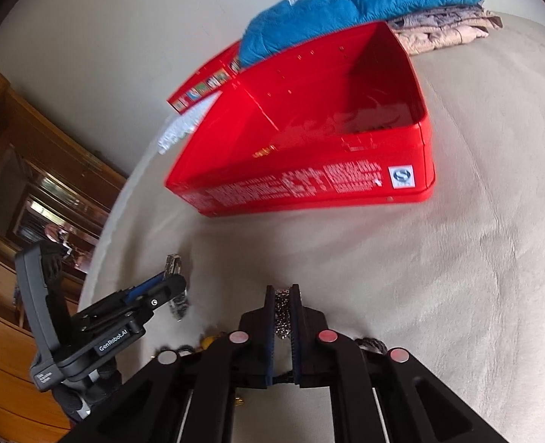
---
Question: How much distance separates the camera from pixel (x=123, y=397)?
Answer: 4.2 cm

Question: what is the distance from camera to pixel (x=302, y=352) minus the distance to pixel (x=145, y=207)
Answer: -36.5 cm

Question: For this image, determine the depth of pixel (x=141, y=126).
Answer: 98.6 cm

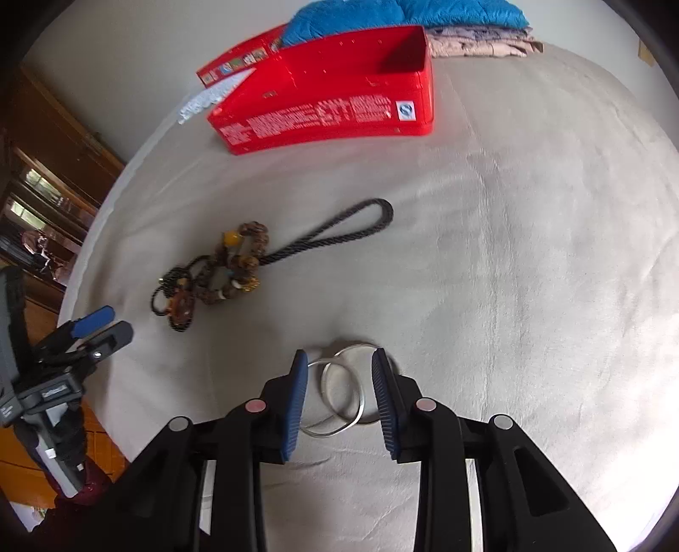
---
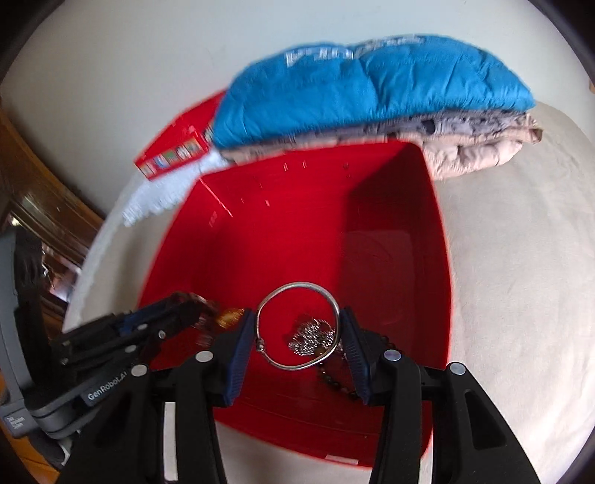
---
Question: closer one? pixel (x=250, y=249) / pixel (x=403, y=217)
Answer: pixel (x=403, y=217)

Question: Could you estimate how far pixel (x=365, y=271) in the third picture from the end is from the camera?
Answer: 13.9 cm

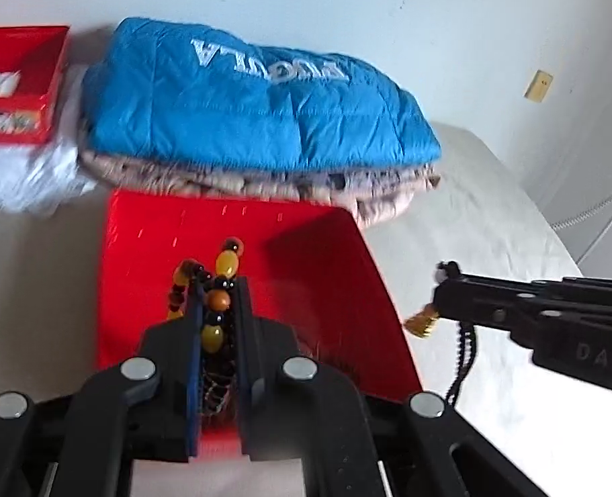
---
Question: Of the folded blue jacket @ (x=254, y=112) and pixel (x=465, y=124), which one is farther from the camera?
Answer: pixel (x=465, y=124)

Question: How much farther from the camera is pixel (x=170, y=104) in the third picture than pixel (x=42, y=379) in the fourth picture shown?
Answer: 23.2 cm

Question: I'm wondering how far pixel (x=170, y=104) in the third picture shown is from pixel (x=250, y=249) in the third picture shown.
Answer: 60.7 cm

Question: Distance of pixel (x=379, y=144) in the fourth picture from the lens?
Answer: 51.0 cm

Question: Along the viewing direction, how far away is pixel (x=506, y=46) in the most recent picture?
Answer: 82.2 cm

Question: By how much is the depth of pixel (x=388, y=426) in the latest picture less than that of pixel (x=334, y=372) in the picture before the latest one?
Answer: 7.8 cm

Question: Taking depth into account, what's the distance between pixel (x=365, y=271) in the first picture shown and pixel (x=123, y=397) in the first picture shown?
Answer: 14.3 cm

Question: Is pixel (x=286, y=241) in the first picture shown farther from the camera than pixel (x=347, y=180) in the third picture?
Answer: nope

